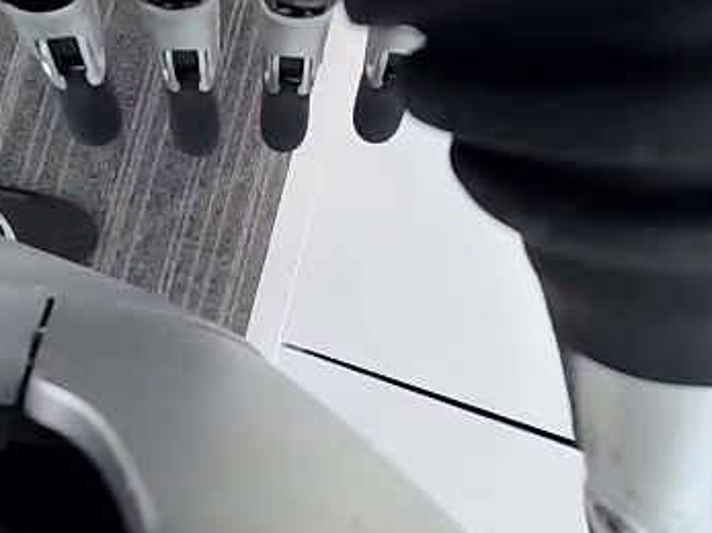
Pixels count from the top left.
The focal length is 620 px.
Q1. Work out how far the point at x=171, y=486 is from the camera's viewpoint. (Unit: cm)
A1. 6.2

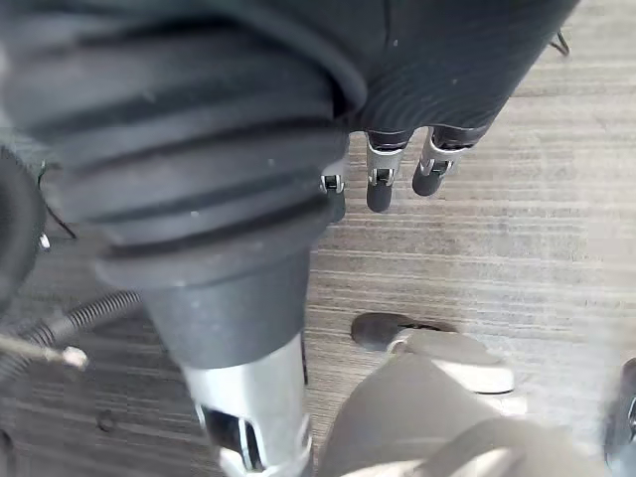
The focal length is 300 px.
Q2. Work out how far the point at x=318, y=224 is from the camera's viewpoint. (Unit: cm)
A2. 6.4

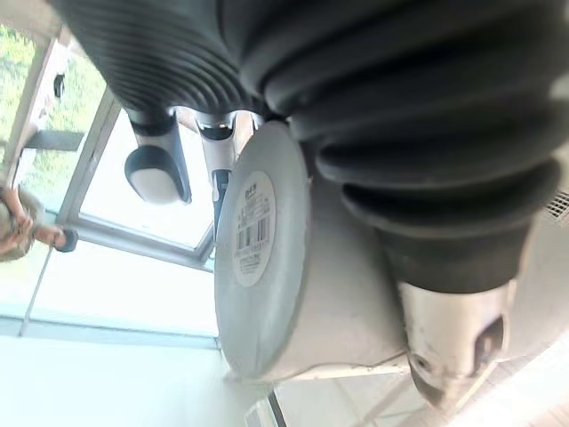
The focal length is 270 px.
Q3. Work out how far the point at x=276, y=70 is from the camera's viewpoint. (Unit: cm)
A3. 5.8

